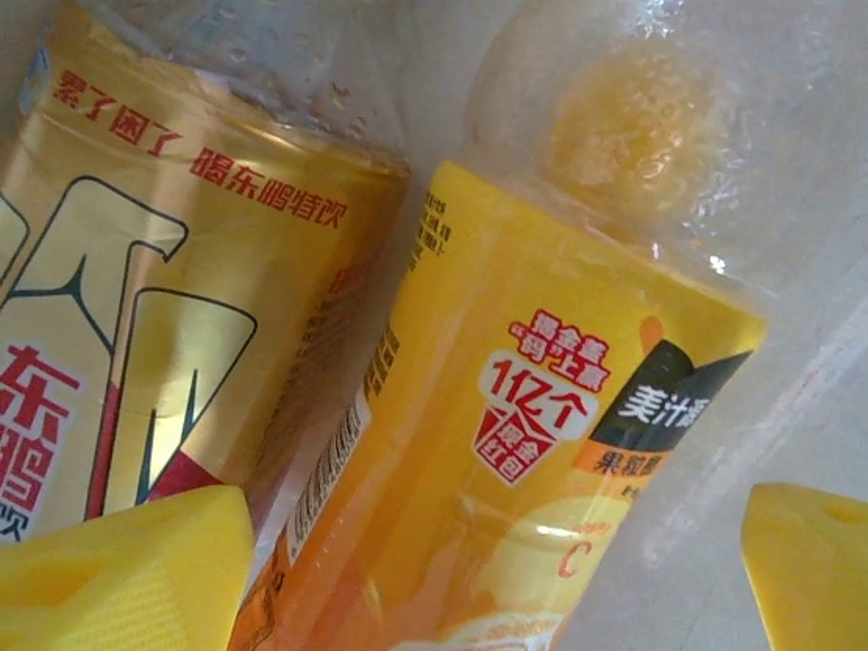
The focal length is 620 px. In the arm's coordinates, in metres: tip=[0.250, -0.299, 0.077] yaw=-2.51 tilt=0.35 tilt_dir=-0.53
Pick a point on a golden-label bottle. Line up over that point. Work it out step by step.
Golden-label bottle: pixel (170, 330)
Where the gripper would land: (495, 518)
Offset right in the picture ≈ -0.048 m
Offset up in the picture ≈ 0.029 m
Picture right, in the arm's axes = (cos(yaw), sin(yaw)) = (cos(-2.51), sin(-2.51)) = (-0.807, -0.590)
Picture up, in the arm's axes = (-sin(yaw), cos(yaw)) = (0.590, -0.807)
Move = offset right × picture right + offset up × picture up = -0.048 × (-0.807, -0.590) + 0.029 × (0.590, -0.807) = (0.056, 0.005) m
New position = tip + move = (0.250, -0.299) + (0.056, 0.005) = (0.306, -0.294) m
Length of the move = √(0.056² + 0.005²) = 0.056 m
Lined up to begin with (within 0.02 m)? 0.056 ≥ 0.02, so no
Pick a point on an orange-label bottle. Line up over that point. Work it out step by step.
Orange-label bottle: pixel (517, 426)
Where the gripper would land: (495, 518)
Offset right in the picture ≈ 0.003 m
Offset up in the picture ≈ 0.016 m
Picture right, in the arm's axes = (cos(yaw), sin(yaw)) = (cos(-2.51), sin(-2.51)) = (-0.807, -0.590)
Picture up, in the arm's axes = (-sin(yaw), cos(yaw)) = (0.590, -0.807)
Move = offset right × picture right + offset up × picture up = 0.003 × (-0.807, -0.590) + 0.016 × (0.590, -0.807) = (0.007, -0.015) m
New position = tip + move = (0.250, -0.299) + (0.007, -0.015) = (0.257, -0.314) m
Length of the move = √(0.007² + (-0.015)²) = 0.017 m
Lined up to begin with (within 0.02 m)? 0.017 < 0.02, so yes
